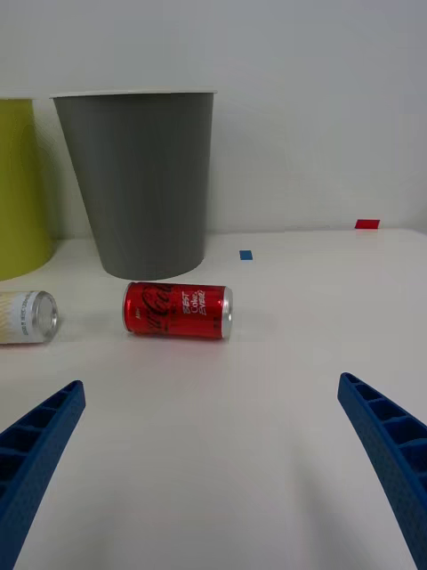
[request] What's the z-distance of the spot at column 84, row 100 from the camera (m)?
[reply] 0.357 m
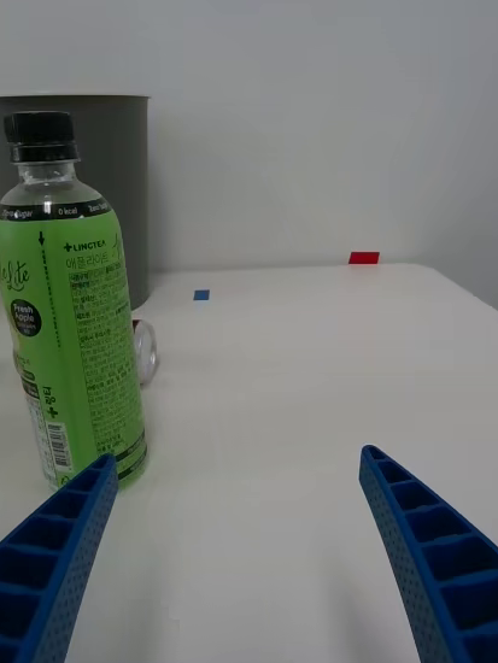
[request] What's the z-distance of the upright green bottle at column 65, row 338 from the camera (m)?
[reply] 0.228 m
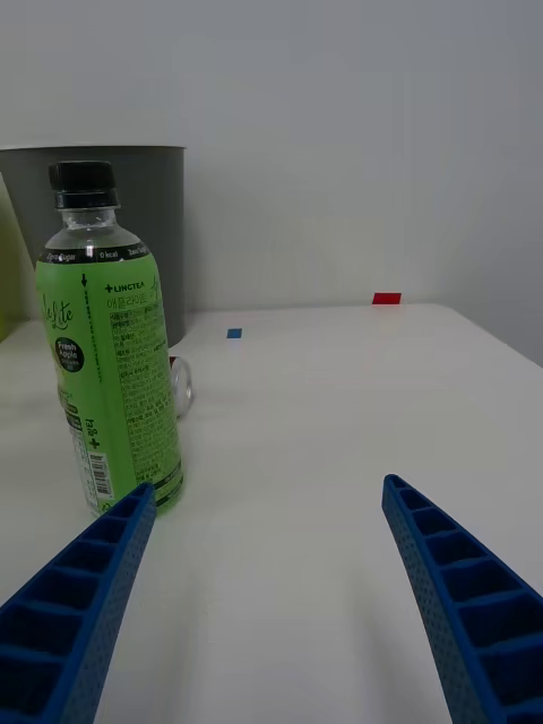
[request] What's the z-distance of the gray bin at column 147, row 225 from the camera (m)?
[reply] 0.470 m
